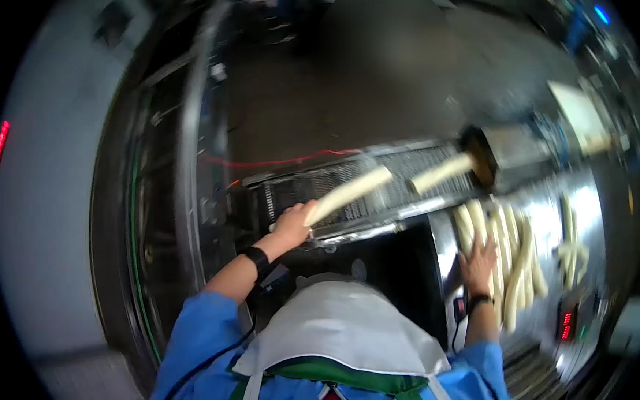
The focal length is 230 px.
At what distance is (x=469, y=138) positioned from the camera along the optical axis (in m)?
0.618

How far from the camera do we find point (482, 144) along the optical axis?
57.4 centimetres

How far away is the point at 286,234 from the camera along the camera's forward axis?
495 millimetres

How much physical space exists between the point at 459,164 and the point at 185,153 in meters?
0.958

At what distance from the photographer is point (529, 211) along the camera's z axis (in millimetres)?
537

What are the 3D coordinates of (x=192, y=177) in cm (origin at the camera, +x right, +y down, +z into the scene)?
(-44.6, -8.0, 69.5)

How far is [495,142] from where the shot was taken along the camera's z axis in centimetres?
51.2

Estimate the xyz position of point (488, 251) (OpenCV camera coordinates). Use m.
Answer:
(0.489, 0.150, 0.510)

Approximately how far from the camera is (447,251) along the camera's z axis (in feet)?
1.870

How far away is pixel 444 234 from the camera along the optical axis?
58.4 cm

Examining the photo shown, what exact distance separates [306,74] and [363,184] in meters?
1.838

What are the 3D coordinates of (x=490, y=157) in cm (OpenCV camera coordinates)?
(53.3, -13.8, 54.9)

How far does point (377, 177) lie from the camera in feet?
2.062

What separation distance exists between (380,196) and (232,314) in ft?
1.606

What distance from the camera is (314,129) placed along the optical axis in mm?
1710

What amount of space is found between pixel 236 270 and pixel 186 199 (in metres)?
0.438

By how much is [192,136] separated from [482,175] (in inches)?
40.46
